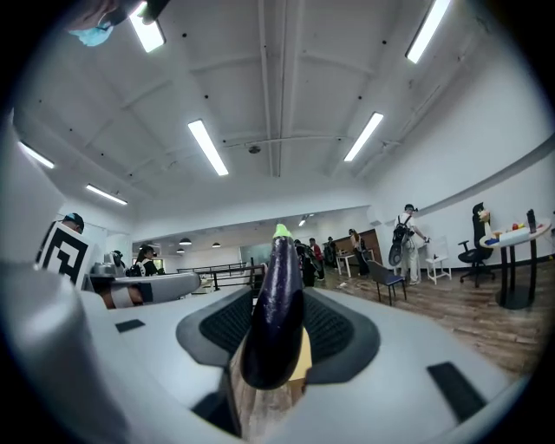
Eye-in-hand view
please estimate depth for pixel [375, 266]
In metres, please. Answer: 1.81 metres
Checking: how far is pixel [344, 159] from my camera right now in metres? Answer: 2.54 metres
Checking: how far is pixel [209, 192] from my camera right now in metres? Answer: 3.64 metres
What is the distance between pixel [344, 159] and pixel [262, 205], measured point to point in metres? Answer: 2.38 metres
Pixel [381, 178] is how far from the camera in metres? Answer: 3.21 metres
